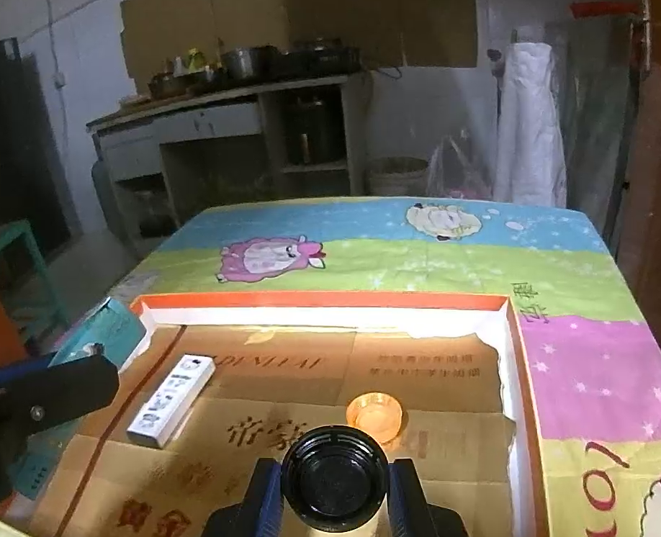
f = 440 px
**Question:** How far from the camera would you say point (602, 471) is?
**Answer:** 0.195 meters.

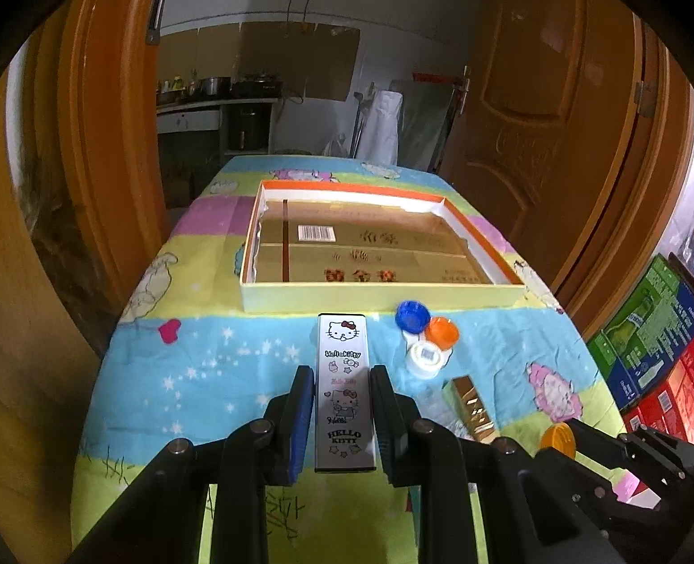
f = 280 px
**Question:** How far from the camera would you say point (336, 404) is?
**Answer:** 0.108 meters.

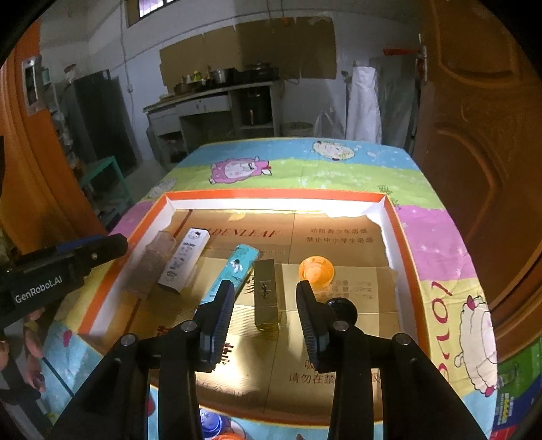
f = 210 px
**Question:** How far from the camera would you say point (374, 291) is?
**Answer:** 0.164 meters.

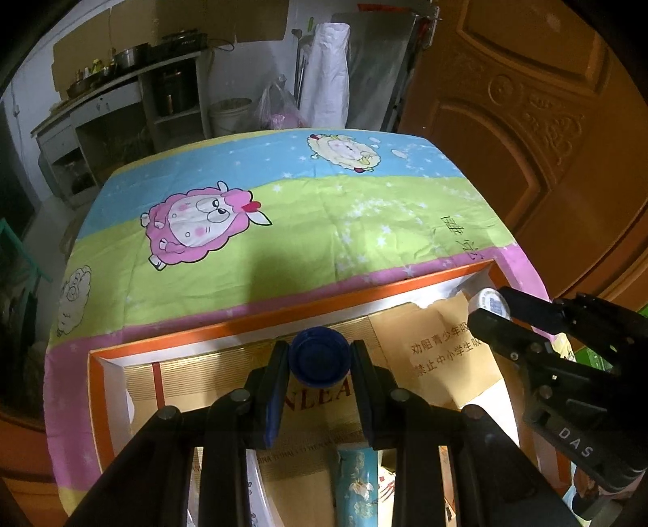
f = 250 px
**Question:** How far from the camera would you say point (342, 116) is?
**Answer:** 1.077 meters.

